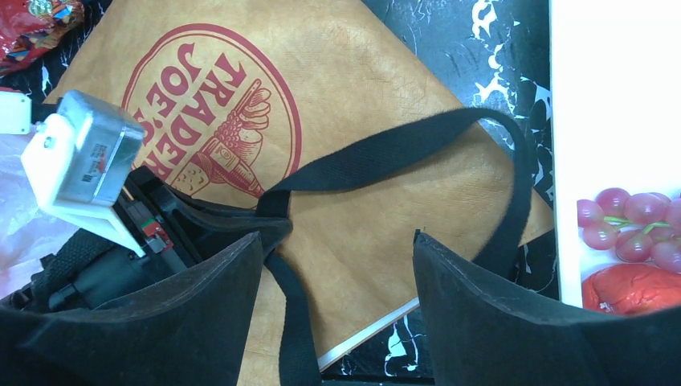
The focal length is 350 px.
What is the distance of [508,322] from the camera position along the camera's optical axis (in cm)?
6.5

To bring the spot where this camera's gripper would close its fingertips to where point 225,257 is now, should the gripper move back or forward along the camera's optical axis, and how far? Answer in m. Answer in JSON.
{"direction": "back", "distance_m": 0.036}

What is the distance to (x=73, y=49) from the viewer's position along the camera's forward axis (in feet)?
1.265

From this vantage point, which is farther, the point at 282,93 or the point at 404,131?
the point at 282,93

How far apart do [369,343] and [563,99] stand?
0.225 meters

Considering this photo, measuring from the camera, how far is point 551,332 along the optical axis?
0.052 metres

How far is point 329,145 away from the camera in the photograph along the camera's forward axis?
25.4cm

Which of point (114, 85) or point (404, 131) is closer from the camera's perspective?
point (404, 131)

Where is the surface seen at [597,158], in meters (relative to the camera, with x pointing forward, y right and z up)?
(0.224, 0.167, 0.025)

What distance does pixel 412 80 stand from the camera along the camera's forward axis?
0.220 m

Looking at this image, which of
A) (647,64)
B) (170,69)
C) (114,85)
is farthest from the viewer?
(114,85)

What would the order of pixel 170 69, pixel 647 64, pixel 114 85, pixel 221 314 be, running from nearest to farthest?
pixel 221 314 < pixel 647 64 < pixel 170 69 < pixel 114 85

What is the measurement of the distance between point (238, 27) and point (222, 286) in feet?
0.710

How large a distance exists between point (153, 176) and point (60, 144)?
6.3 centimetres

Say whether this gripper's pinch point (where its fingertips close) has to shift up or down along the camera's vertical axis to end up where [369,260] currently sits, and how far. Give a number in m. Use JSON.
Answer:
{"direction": "down", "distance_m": 0.028}

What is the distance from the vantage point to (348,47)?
0.759 feet

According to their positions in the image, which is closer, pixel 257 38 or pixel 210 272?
pixel 210 272

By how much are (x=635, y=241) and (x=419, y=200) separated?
129mm

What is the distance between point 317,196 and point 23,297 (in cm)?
17.9

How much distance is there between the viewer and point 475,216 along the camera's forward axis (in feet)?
0.702

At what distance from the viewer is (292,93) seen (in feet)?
0.830

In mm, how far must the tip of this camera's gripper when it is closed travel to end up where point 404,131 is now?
99

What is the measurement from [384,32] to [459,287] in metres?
0.190

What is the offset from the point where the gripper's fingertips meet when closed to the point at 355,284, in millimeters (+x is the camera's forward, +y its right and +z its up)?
(115, 13, -47)

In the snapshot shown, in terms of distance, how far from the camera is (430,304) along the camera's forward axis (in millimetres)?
120

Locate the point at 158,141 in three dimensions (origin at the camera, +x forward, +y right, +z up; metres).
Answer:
(0.288, -0.152, 0.045)

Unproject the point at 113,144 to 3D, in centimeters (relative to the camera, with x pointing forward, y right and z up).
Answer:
(15.8, -10.4, 2.4)
